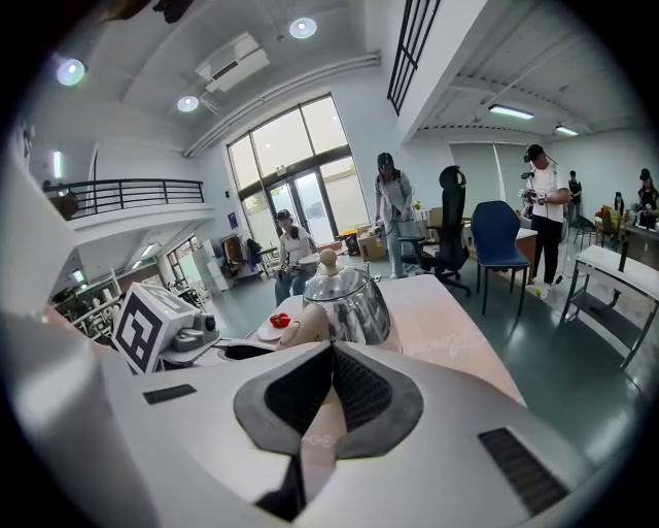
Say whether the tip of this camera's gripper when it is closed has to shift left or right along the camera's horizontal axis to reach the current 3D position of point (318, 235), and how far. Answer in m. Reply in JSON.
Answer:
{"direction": "left", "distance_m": 0.357}

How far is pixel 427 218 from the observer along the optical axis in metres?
3.203

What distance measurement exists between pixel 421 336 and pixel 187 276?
725.0cm

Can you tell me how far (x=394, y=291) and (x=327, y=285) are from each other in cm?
38.5

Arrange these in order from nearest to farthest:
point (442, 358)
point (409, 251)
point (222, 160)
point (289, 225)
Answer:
1. point (442, 358)
2. point (409, 251)
3. point (289, 225)
4. point (222, 160)

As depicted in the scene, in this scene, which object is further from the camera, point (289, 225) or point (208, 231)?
point (208, 231)

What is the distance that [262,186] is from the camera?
3970mm

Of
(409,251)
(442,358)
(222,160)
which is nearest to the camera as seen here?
(442,358)

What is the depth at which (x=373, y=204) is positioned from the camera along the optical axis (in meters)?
3.506

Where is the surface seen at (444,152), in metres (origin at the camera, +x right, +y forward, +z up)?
(2.768, 2.851, 2.732)

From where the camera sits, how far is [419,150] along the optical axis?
2952mm

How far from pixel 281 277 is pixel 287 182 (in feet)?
10.560

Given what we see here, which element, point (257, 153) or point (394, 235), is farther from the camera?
point (257, 153)

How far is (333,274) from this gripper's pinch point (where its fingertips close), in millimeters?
105

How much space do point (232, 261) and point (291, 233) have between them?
10.501 ft

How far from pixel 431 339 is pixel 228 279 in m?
5.156

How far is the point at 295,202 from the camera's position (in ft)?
13.223

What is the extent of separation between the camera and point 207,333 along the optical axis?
0.138 meters

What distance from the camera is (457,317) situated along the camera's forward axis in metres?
0.300

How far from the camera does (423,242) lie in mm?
1430

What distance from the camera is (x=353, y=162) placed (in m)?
3.409

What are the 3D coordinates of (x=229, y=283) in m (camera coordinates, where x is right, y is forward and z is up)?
(-3.101, 4.171, -0.608)

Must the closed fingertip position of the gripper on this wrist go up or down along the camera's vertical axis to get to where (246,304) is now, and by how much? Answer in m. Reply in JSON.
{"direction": "down", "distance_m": 0.776}

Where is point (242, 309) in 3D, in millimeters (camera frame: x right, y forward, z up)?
(-1678, 2618, -881)

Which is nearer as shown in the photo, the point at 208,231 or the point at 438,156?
the point at 438,156

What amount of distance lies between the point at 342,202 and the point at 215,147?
453.0cm

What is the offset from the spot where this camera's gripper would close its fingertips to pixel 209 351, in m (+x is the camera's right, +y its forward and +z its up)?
(-0.117, 0.015, -0.037)
